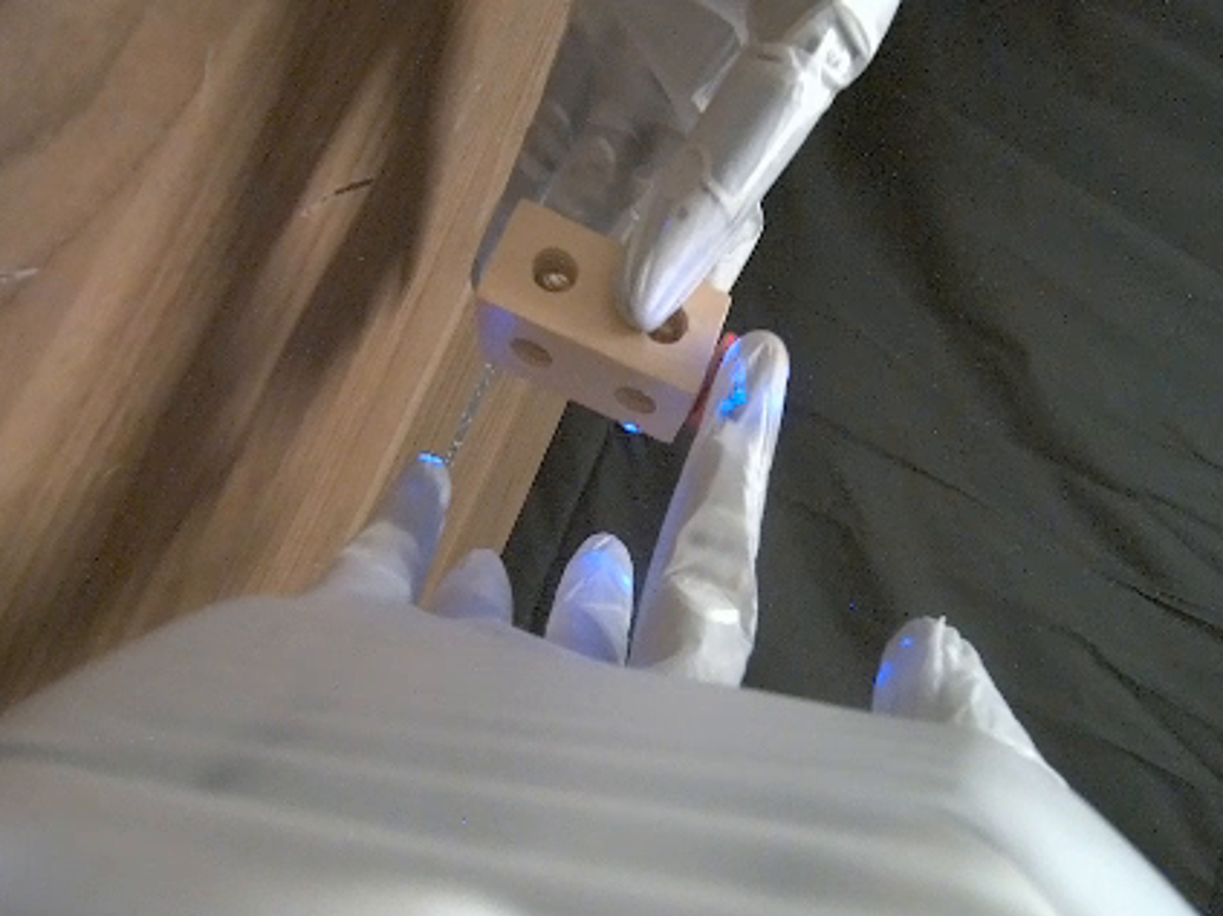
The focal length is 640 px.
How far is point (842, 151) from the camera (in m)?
0.747
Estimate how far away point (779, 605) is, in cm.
66.1
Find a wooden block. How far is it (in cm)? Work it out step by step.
Pixel: (559, 336)
Edges: (488, 271), (704, 374)
Size in pixels = sqrt((704 - 488)**2 + (374 - 271)**2) = 239 px
Physical size ~ 5.0 cm
Depth = focal length * physical size / size in pixels = 640 * 5.0 / 239 = 13.4 cm
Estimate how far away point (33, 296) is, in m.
0.135
